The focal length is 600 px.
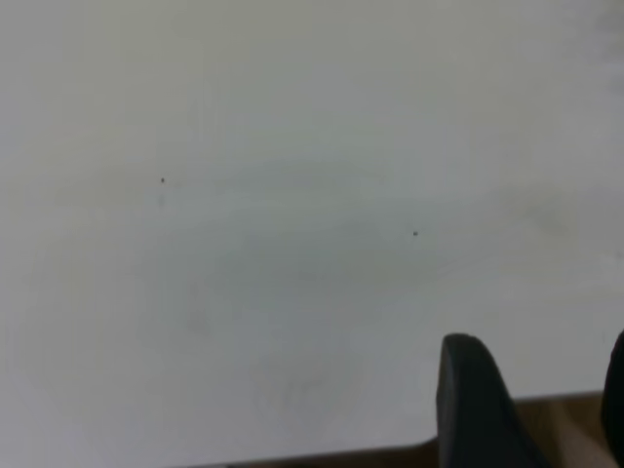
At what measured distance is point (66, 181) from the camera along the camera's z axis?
48.8 centimetres

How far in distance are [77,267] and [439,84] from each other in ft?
1.112

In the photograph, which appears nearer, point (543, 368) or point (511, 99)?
point (543, 368)

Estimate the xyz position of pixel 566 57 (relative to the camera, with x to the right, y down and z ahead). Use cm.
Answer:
(22.4, -16.7, 54.6)

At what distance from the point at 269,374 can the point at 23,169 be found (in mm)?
267

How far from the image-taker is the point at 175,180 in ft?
1.605

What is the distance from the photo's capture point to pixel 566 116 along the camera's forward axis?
0.518 m

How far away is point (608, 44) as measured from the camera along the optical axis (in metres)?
0.552

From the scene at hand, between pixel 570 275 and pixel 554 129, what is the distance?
0.441ft

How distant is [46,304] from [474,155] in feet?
1.166

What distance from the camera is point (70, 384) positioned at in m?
0.419

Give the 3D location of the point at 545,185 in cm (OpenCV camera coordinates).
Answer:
(18.4, -4.5, 48.8)

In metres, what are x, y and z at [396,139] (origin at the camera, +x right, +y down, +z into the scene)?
(0.066, -0.086, 0.507)

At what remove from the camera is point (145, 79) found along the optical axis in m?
0.533

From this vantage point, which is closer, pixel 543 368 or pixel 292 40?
pixel 543 368

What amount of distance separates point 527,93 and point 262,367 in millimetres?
330

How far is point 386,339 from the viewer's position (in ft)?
1.420

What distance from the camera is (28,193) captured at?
0.483 meters

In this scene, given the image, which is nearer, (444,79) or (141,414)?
(141,414)

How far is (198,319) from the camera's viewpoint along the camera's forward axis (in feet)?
1.440

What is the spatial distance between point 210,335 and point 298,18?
1.029ft
